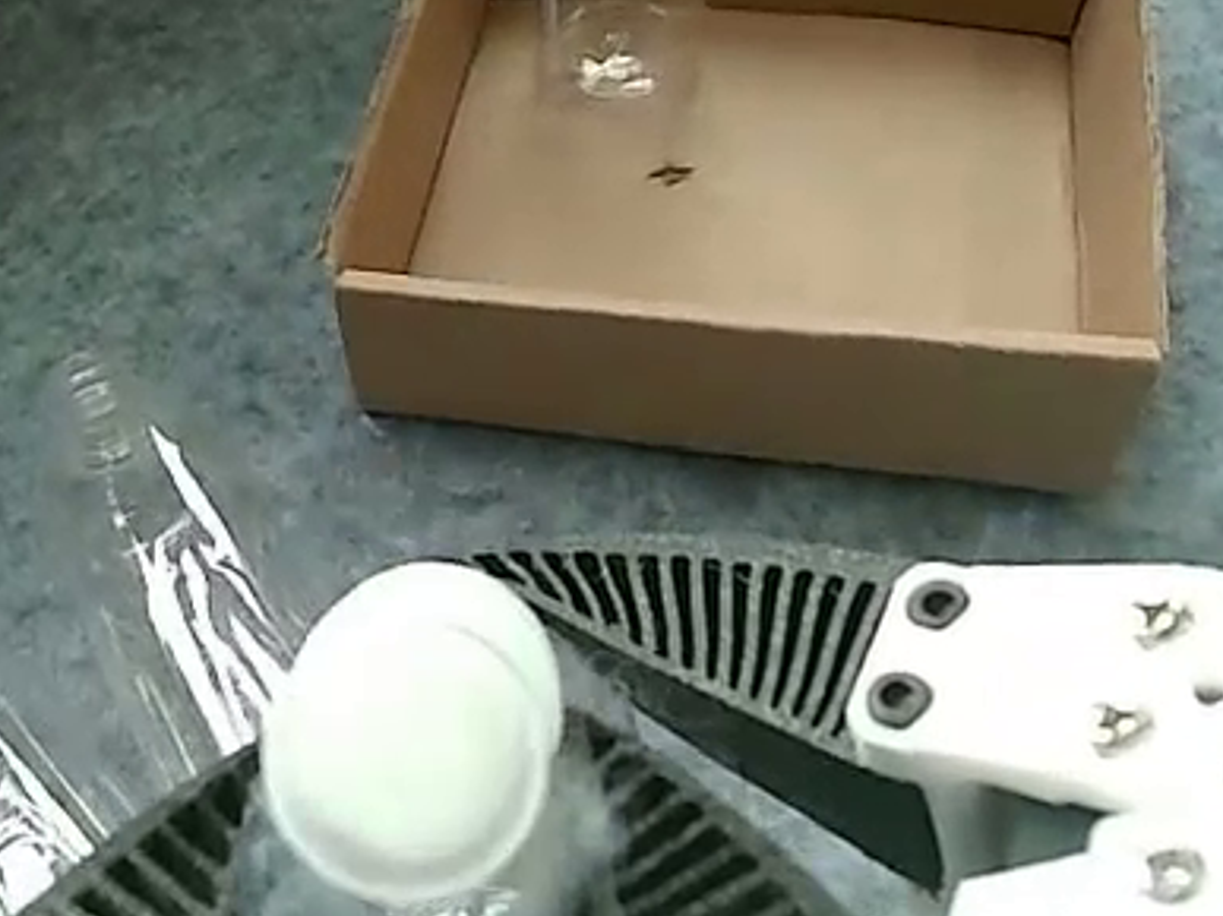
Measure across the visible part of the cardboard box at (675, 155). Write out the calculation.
Physical span ≈ 15.7 cm
Edges: (364, 138), (1162, 182)
Span in the image = √((1162 − 364)² + (182 − 138)²) = 799 px
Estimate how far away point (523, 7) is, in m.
0.376
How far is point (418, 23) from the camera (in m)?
0.323
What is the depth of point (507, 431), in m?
0.304
